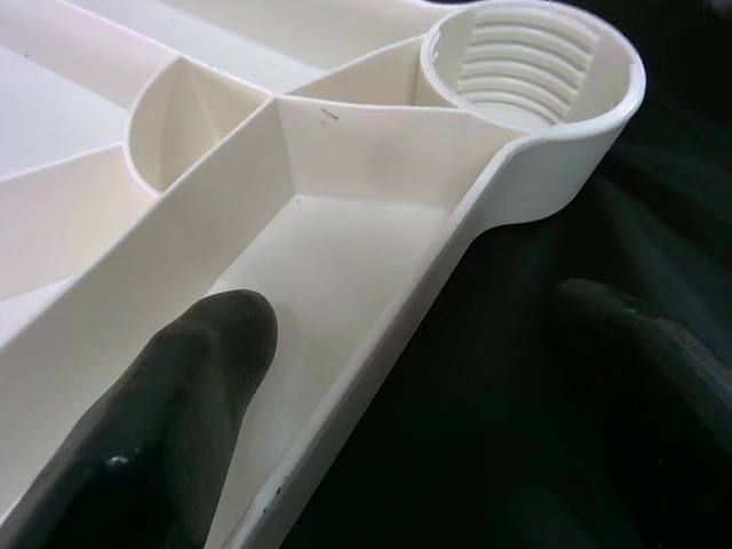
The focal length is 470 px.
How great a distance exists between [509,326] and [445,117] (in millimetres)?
50

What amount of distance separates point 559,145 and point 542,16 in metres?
0.054

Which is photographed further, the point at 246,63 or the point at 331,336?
the point at 246,63

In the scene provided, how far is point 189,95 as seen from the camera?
4.68 inches

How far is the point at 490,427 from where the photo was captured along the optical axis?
93 millimetres

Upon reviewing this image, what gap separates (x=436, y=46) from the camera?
4.79 inches

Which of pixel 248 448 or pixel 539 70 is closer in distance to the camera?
pixel 248 448

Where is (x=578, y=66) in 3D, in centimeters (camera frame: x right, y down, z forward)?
(5.8, -5.7, 12.9)

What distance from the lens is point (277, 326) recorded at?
99mm

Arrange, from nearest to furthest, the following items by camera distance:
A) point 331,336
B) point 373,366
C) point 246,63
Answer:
point 373,366 → point 331,336 → point 246,63

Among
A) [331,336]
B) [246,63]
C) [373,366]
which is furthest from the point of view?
[246,63]

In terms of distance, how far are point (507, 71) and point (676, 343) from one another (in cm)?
10.2

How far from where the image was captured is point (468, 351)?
105 millimetres

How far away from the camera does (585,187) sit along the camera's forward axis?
134mm

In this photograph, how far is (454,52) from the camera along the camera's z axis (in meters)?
0.132

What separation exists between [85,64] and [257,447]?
5.57 inches

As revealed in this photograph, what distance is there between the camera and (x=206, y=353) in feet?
0.224

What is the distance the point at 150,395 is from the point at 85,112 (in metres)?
0.139

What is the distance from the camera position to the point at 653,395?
0.221ft

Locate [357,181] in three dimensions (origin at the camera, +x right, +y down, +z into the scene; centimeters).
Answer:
(-0.3, -2.5, 12.7)

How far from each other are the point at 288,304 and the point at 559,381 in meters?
0.064

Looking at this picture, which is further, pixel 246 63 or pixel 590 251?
pixel 246 63

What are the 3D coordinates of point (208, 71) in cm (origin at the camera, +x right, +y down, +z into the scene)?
(-4.0, -5.0, 11.5)
